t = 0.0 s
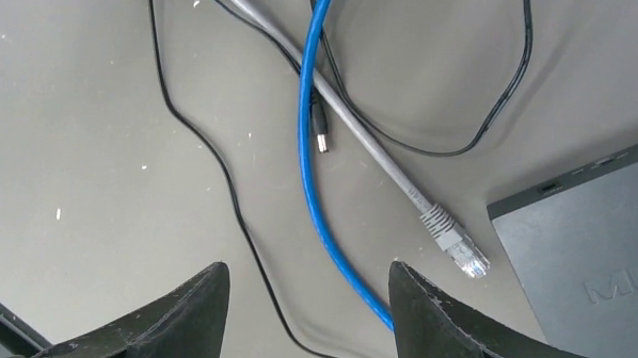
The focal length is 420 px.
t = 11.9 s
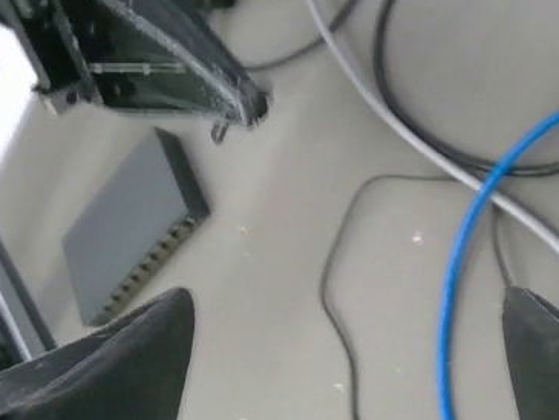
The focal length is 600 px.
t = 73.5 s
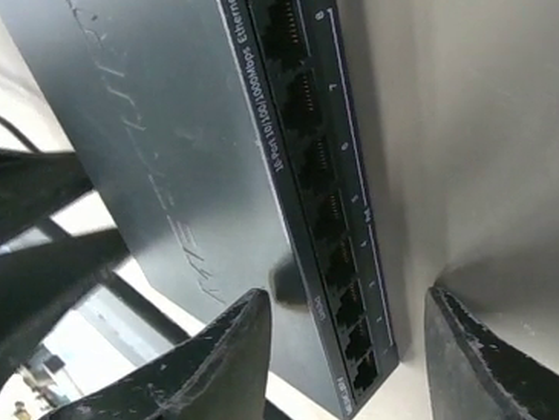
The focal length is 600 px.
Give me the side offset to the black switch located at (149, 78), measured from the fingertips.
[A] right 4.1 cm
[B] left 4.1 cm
B
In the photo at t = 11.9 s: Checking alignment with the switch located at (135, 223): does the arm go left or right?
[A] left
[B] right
A
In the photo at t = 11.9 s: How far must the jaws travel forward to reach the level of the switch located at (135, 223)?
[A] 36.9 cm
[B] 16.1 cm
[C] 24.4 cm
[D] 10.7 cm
C
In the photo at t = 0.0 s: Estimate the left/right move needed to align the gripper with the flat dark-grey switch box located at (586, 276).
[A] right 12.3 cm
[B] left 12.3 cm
A
